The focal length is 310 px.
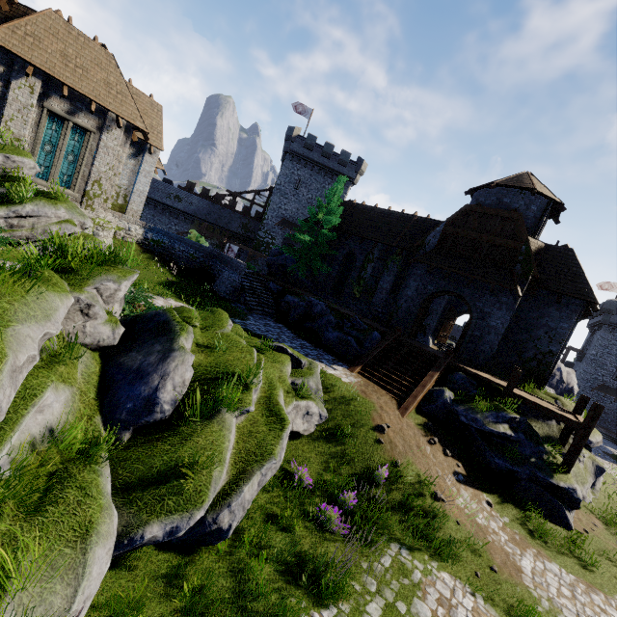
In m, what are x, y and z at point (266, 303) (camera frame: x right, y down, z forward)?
(-2.80, -0.35, 20.59)

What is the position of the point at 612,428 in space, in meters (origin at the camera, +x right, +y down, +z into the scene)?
(44.34, 17.50, 44.97)

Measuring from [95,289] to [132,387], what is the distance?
2.51 metres

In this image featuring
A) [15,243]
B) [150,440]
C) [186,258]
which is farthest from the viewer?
[186,258]

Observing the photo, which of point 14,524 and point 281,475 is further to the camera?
point 281,475

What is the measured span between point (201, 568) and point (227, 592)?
2.19ft

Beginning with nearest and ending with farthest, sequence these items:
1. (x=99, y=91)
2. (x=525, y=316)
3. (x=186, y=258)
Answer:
(x=99, y=91)
(x=525, y=316)
(x=186, y=258)

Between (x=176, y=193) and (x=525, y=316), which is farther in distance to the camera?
(x=176, y=193)

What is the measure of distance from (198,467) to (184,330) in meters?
3.13

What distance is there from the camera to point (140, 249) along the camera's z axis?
21.6 metres

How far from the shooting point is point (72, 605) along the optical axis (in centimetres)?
381

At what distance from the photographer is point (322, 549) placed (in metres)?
7.06

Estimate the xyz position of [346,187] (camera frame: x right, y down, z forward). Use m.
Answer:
(5.40, -17.16, 43.75)

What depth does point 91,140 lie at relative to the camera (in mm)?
17188

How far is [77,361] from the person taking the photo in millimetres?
5973

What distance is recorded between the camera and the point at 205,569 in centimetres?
536

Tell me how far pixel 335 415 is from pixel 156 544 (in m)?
6.78

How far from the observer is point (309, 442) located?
10.2 meters

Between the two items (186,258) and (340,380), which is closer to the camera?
(340,380)

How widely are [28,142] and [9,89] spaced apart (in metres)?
2.18

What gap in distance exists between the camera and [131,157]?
851 inches

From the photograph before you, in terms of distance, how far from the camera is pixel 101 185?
59.8 feet

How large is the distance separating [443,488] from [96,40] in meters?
27.7
